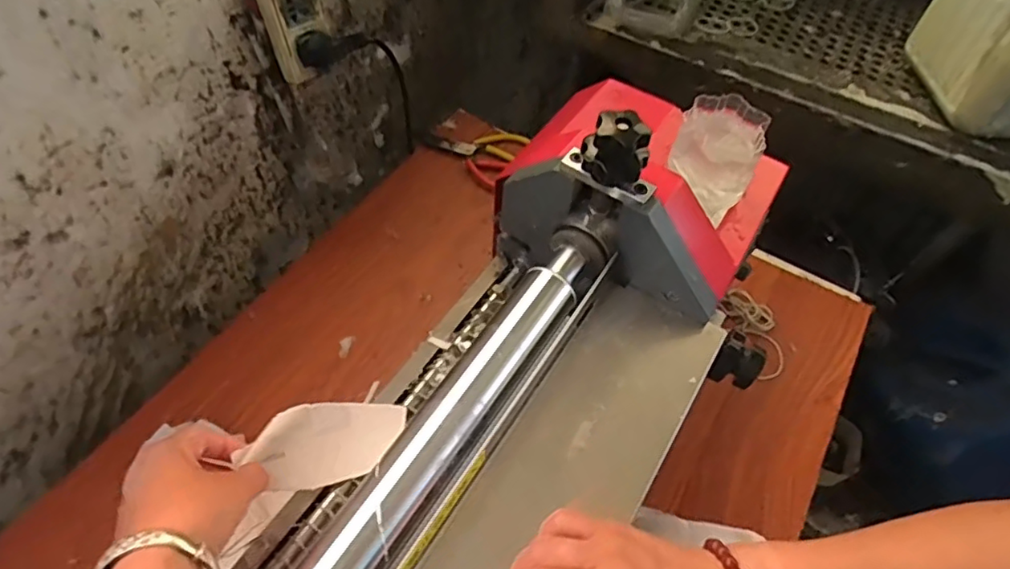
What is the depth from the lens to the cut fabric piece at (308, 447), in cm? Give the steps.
Opposite edges: (231, 455), (398, 437)
Real span across the line of sight ≈ 12.0 cm
Span in the image = √((398 - 231)² + (455 - 437)²) = 168 px
Focal length ≈ 590 px
Distance from the camera = focal length · real span / span in the image = 590 · 12.0 / 168 = 42.1 cm
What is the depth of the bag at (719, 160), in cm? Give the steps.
Opposite edges: (763, 111), (713, 227)
Real span across the line of sight ≈ 11.3 cm
Span in the image = √((763 - 713)² + (227 - 111)²) = 126 px
Distance from the camera = focal length · real span / span in the image = 590 · 11.3 / 126 = 52.9 cm
